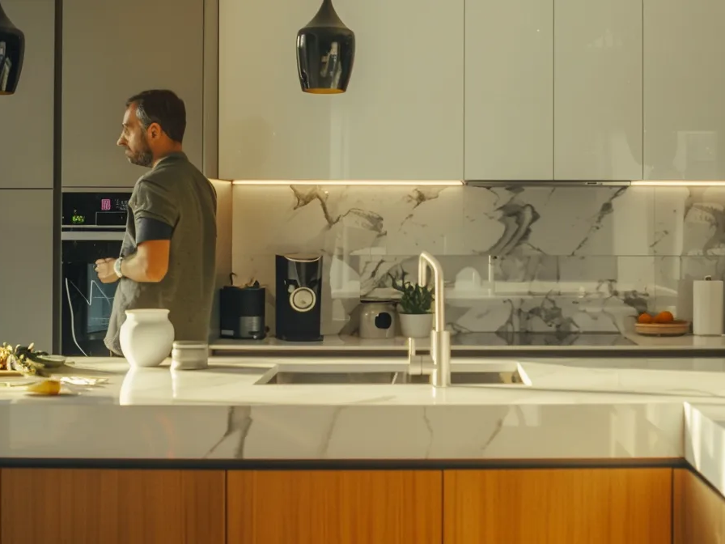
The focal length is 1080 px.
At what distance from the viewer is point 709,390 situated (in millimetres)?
2154

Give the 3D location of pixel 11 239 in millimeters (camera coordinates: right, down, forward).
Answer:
(-1193, -112, 3580)

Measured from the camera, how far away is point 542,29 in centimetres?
382

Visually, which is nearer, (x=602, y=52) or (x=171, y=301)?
(x=171, y=301)

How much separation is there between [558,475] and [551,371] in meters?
0.51

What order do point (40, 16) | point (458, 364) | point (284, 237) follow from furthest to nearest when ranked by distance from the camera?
point (284, 237), point (40, 16), point (458, 364)

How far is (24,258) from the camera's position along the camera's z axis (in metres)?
3.58

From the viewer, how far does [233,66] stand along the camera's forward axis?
12.4 ft

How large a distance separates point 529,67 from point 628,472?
2.14 metres

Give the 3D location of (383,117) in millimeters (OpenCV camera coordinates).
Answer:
(73, -541, 3792)

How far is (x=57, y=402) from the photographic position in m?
1.90

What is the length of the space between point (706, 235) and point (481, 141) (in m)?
1.03

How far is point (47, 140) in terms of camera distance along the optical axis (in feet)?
11.7

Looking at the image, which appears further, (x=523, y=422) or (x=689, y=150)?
(x=689, y=150)

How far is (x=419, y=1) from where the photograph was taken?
12.5 feet

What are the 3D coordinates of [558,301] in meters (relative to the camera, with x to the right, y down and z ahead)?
(0.75, 0.11, 4.21)

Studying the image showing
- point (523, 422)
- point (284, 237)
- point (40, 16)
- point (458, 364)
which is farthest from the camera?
point (284, 237)

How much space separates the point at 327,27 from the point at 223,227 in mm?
1719

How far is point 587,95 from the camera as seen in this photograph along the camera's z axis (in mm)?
3825

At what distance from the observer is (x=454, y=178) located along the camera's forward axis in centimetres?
382

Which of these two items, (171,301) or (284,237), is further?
(284,237)

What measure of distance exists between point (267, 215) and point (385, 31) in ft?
2.81

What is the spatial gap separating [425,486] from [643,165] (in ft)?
7.32
